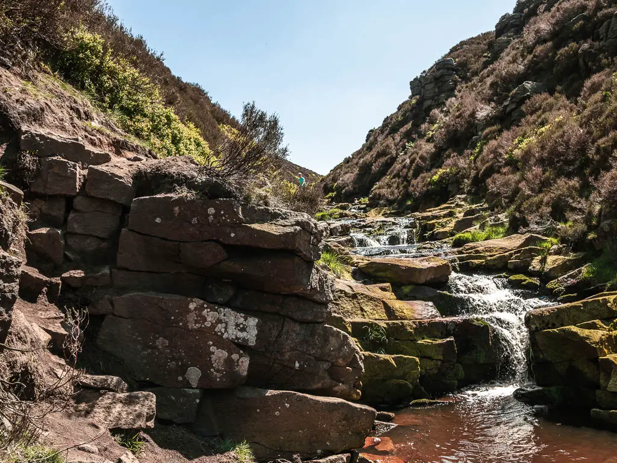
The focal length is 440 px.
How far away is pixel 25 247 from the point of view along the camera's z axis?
5246mm

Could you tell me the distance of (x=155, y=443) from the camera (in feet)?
15.3

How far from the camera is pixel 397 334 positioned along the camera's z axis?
9477 mm

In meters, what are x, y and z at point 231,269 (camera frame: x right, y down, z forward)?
(-1.02, 0.51, 5.79)

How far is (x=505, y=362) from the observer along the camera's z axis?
1020cm

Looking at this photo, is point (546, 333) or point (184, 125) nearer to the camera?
point (546, 333)

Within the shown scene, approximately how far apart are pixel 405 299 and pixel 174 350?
7.26 m

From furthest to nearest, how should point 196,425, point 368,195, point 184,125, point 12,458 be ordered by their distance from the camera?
1. point 368,195
2. point 184,125
3. point 196,425
4. point 12,458

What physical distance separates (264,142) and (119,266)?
11.2 feet

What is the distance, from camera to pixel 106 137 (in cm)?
719

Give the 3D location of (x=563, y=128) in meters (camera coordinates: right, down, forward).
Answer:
(10.34, -4.17, 17.78)

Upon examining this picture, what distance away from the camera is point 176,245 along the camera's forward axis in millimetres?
5719

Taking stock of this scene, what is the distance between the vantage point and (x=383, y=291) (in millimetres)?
10719

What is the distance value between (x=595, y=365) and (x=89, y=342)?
28.8 feet

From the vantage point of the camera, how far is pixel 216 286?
5961 millimetres

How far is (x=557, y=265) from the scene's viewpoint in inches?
473

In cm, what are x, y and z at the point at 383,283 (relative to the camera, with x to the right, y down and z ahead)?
(194, 135, 1134)

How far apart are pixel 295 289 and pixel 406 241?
13.5m

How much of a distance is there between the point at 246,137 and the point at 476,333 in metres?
6.87

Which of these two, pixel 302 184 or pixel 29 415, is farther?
pixel 302 184

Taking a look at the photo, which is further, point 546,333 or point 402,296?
point 402,296

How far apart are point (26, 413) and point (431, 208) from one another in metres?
22.2

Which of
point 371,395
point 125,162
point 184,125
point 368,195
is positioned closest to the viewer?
point 125,162
